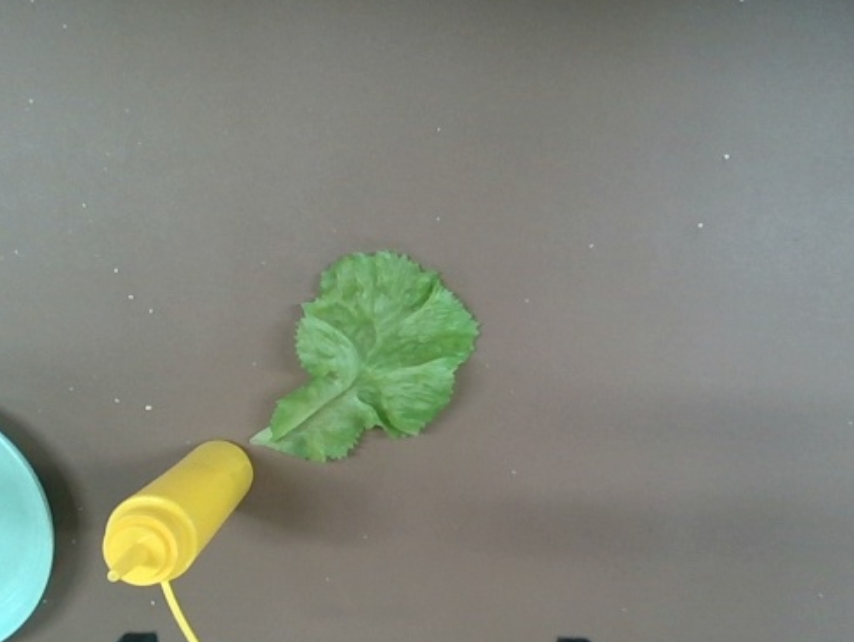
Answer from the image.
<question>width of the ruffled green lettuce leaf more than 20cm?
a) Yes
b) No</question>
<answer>b)</answer>
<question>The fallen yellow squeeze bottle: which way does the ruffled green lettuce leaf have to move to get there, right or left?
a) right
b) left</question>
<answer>b)</answer>
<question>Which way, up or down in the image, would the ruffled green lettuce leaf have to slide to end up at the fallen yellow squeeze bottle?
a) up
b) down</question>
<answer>b)</answer>
